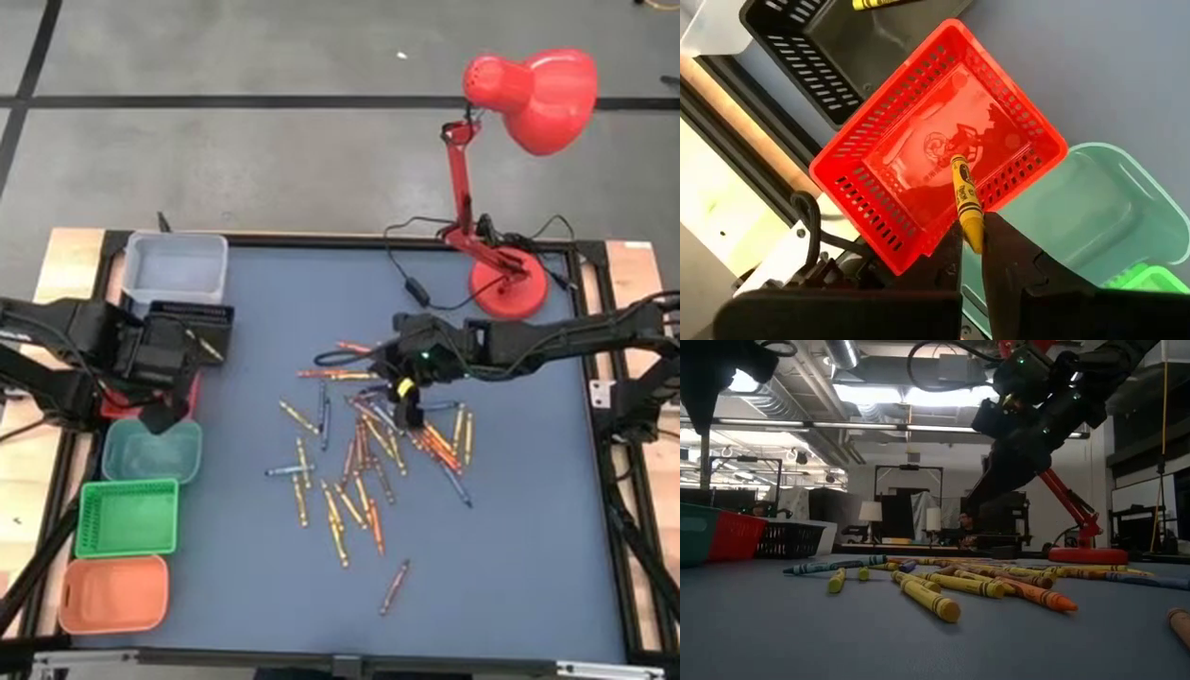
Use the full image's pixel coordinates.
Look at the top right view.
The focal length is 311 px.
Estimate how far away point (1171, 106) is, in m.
0.23
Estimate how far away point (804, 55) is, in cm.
24.8
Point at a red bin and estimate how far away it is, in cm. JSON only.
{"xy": [907, 164], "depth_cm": 27.3}
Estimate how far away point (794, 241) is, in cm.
29.9
